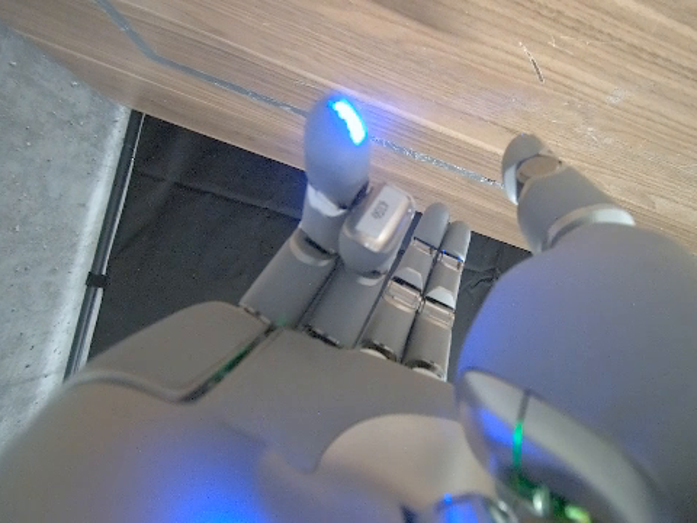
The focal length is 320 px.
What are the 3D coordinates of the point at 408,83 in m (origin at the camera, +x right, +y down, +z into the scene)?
(0.053, -0.140, 0.275)

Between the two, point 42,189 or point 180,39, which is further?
point 42,189

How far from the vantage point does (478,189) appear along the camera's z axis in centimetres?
42.9

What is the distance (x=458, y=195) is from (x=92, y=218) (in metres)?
0.697

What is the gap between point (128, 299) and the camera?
2.386 ft

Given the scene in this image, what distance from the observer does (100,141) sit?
68.4 cm

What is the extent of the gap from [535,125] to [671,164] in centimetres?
11.7

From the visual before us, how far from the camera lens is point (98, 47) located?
45.0 centimetres

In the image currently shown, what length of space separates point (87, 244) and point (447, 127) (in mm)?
726

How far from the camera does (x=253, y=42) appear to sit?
310 mm

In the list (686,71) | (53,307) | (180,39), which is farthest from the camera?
(53,307)

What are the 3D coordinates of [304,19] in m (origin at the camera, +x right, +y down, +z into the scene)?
(-0.031, -0.167, 0.255)

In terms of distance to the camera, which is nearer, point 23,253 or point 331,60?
point 331,60

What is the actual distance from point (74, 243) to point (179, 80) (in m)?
0.419

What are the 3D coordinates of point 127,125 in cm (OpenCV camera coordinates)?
(-42.6, -24.5, 71.4)

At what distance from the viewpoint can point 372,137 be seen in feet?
1.316

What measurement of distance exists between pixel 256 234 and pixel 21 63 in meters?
0.374

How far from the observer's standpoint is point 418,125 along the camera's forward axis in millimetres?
333

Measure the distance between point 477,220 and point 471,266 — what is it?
0.406 feet

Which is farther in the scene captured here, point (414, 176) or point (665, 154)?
point (414, 176)

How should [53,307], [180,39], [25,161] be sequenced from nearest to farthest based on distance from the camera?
[180,39] < [25,161] < [53,307]

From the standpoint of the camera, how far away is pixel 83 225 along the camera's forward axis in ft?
2.289

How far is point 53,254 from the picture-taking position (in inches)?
25.88
